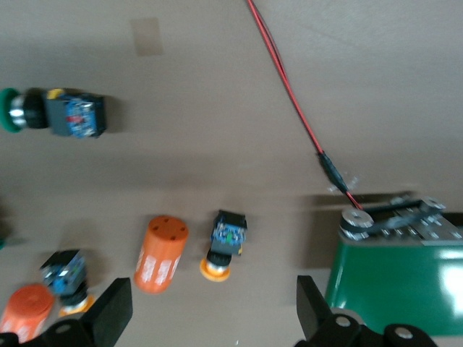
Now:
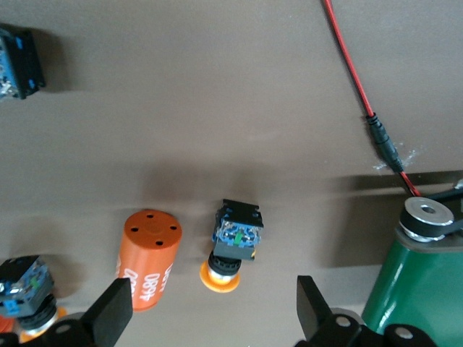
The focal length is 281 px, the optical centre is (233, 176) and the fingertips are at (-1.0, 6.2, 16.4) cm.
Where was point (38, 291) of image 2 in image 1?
[77, 277]
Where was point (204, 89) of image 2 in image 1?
[208, 133]
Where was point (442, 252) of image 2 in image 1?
[369, 247]
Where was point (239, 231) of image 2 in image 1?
[230, 232]
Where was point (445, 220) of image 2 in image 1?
[367, 223]
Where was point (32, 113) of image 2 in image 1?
[95, 146]
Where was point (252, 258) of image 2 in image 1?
[239, 255]
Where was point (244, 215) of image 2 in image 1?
[234, 221]
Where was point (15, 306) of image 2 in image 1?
[62, 286]
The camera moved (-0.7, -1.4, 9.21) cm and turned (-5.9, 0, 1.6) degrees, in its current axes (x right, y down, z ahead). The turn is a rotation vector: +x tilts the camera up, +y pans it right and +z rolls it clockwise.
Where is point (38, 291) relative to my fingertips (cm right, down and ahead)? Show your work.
In image 1: (77, 277)
Lens distortion: small
With the camera's turn undone = (77, 277) rotated by (5.9, 0, -1.6) degrees = (84, 250)
Shift in x = 84 - 38 = 46 px
Pixels from centre = 84 - 233 = -149 px
Depth = (focal length * move right - pixels from centre * move ahead) / shift = (281 * (-0.7) - (-149) * 9.21) / 46 = (-196.7 - (-1372.29)) / 46 = 1175.59 / 46 = 25.6 cm
Right of the camera ~ -17.9 cm
Down from the camera ~ 10.6 cm
Offset = (right, down, depth) - fingertips = (-17.9, 10.6, 25.6) - (-1.0, 6.2, 16.4) = (-16.9, 4.4, 9.2) cm
Between the fingers? no
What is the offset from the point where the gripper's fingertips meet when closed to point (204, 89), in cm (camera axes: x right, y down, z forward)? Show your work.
In image 1: (208, 133)
Lens distortion: small
With the camera's turn undone = (208, 133) rotated by (5.9, 0, -1.6) degrees = (206, 104)
Shift in y = 104 - 89 = 15 px
Pixels from centre = 104 - 176 = -72 px
Depth = (focal length * move down - pixels from centre * move ahead) / shift = (281 * (-1.4) - (-72) * 9.21) / 15 = (-393.4 - (-663.12)) / 15 = 269.72 / 15 = 18.0 cm
Right of the camera = (x - centre x) * depth / focal length = (204 - 233) * 18.0 / 281 = -1.9 cm
Down from the camera = (y - centre y) * depth / focal length = (89 - 176) * 18.0 / 281 = -5.6 cm
Offset = (right, down, depth) - fingertips = (-1.9, -5.6, 18.0) - (-1.0, 6.2, 16.4) = (-0.9, -11.8, 1.6) cm
Between the fingers? no
